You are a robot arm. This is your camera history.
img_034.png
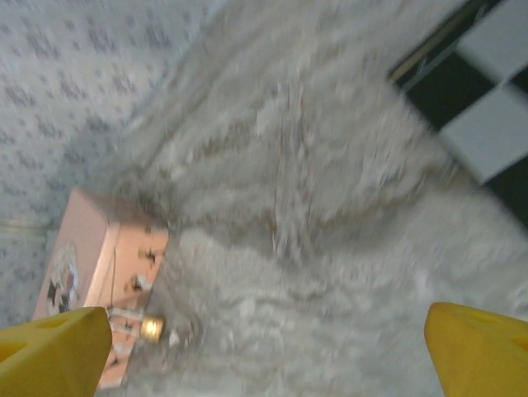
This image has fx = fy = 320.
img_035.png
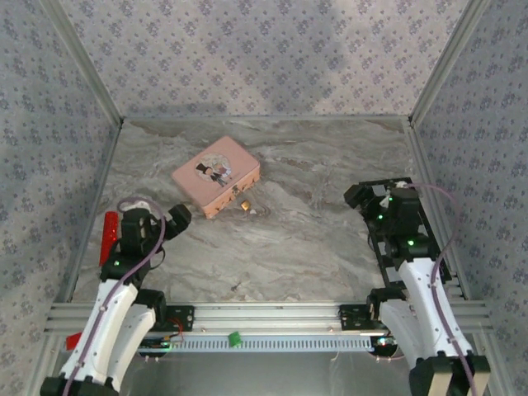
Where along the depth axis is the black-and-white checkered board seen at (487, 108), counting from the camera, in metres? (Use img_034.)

0.178 m

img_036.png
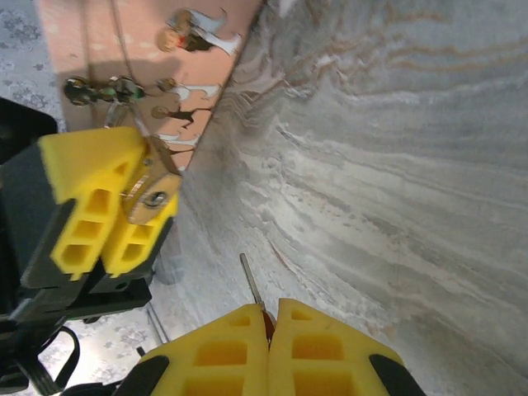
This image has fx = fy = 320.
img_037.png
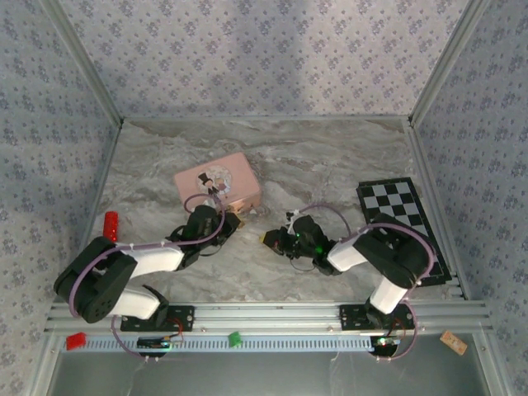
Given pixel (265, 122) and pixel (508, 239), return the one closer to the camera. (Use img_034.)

pixel (508, 239)

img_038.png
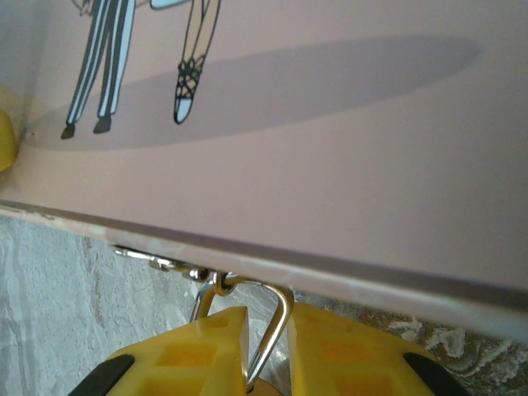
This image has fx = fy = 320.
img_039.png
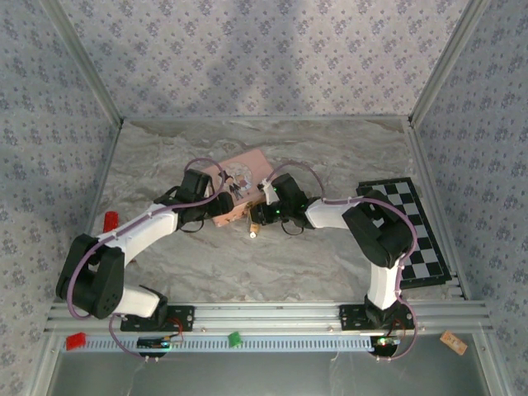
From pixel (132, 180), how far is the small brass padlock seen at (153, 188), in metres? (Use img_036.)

0.013 m

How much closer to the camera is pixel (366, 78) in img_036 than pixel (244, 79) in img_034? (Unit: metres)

0.305 m

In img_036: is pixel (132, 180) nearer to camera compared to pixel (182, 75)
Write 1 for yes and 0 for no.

1

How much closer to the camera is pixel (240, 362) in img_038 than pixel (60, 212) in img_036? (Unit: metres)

0.048 m

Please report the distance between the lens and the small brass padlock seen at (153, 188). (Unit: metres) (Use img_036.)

0.126 m

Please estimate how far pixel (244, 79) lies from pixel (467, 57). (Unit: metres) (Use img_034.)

0.265 m

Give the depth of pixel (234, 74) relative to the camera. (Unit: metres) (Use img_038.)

0.046 m

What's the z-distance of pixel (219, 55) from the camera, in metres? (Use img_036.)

0.167 m

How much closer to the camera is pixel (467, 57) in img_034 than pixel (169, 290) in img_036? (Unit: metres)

0.226 m

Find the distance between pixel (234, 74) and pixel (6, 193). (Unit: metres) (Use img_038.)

0.078 m

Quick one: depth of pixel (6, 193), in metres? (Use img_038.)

0.086 m

